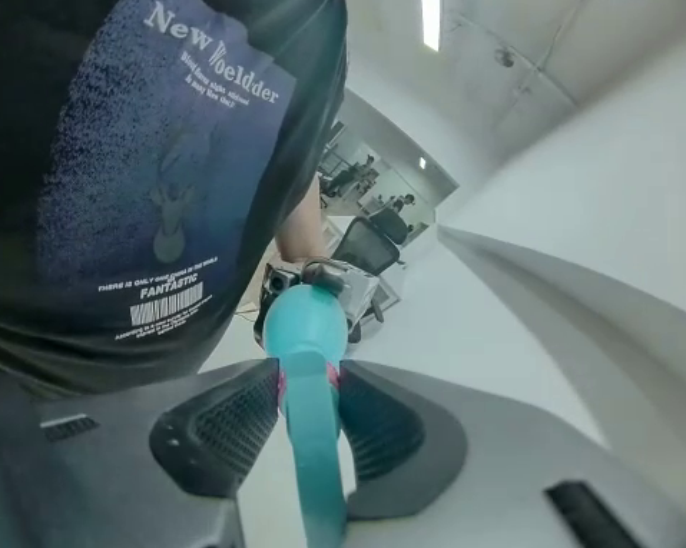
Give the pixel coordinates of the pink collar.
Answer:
[332,374]

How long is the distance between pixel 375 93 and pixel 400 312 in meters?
3.407

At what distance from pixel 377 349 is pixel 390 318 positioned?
1.292 ft

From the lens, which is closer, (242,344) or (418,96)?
(242,344)

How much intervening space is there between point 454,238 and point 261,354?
217.9cm

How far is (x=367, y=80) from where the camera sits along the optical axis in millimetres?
2803

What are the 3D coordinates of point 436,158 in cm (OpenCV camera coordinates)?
(143.2, -168.0, 288.7)

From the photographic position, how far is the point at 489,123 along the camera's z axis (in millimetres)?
2481

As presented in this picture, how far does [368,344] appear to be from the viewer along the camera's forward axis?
1.493 metres

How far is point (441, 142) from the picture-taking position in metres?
2.790

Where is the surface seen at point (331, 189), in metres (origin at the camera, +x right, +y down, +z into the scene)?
(-0.212, -1.796, 4.368)

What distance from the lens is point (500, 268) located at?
39.12 inches

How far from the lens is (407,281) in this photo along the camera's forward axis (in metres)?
2.265

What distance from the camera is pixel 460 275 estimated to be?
1353 mm

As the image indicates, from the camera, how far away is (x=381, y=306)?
1.920 meters

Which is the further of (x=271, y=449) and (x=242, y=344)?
(x=242, y=344)

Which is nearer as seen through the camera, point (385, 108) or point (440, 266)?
point (440, 266)

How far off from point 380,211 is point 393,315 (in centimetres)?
79.7
